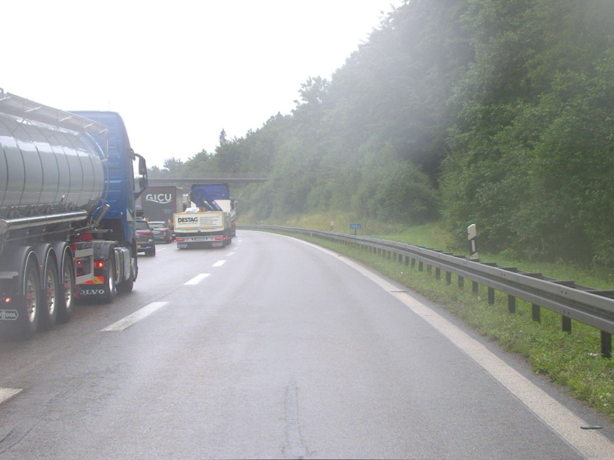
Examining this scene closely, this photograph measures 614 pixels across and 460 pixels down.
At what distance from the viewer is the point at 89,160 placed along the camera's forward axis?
21.8m

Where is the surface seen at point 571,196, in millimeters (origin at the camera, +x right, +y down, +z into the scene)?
(8090, -1020, 40149)

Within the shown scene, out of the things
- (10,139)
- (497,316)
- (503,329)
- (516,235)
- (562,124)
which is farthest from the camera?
(516,235)

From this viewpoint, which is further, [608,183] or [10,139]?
[608,183]

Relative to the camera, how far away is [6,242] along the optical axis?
16695 mm

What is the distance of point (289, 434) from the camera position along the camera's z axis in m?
9.10

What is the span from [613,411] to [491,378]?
2506 millimetres

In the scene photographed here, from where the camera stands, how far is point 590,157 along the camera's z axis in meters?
41.2

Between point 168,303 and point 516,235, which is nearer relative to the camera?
point 168,303

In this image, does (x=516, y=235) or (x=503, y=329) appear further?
(x=516, y=235)

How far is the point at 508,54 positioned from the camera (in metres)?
49.3

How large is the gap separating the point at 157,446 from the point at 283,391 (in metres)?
2.78

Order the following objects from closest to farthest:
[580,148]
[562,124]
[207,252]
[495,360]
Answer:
[495,360] → [580,148] → [562,124] → [207,252]

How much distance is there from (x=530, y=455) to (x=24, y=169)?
32.2 feet

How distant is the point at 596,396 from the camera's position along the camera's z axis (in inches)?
406

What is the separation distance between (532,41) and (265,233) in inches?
861

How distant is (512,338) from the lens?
15100 mm

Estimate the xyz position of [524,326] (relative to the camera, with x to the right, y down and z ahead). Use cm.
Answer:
(273, 120, 1658)

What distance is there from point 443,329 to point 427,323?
608 mm

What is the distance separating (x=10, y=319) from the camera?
49.5ft

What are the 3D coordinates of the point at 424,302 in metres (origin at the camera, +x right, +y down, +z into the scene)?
(2.01, 1.24, 22.57)

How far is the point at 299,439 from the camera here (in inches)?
348

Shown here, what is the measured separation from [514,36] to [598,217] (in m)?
11.4
